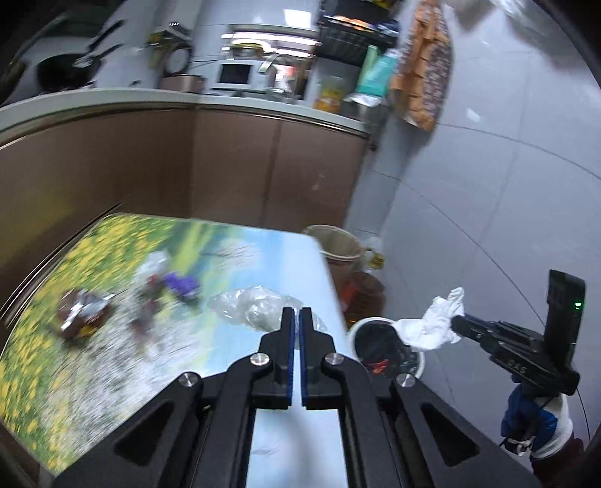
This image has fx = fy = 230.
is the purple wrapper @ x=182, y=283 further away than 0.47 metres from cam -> nope
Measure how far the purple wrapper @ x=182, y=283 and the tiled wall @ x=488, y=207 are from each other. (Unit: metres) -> 0.694 metres
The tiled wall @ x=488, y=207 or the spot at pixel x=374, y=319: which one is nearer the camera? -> the tiled wall @ x=488, y=207
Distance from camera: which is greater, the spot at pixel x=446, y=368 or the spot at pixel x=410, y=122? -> the spot at pixel x=410, y=122
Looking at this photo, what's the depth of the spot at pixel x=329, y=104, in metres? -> 1.336 metres
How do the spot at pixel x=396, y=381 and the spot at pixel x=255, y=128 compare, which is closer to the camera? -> the spot at pixel x=396, y=381
